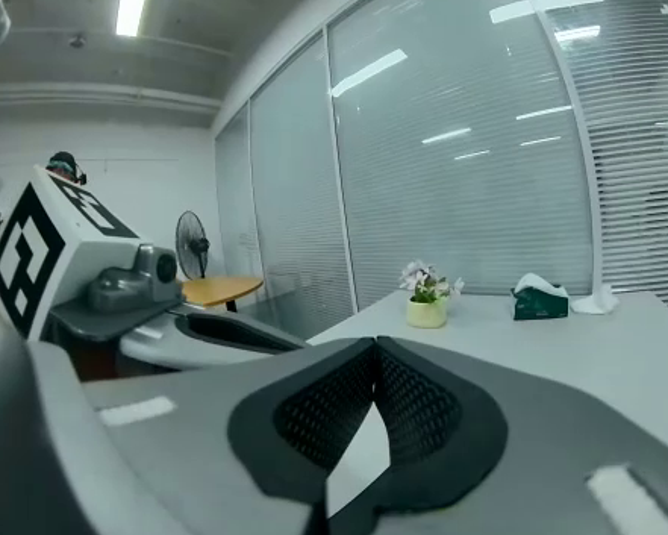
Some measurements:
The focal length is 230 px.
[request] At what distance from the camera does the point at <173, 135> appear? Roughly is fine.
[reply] 231 cm.
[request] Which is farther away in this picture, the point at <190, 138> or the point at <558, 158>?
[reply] The point at <190, 138>.
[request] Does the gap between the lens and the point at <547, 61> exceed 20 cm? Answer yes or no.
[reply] Yes.
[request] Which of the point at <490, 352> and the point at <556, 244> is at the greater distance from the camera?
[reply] The point at <556, 244>.
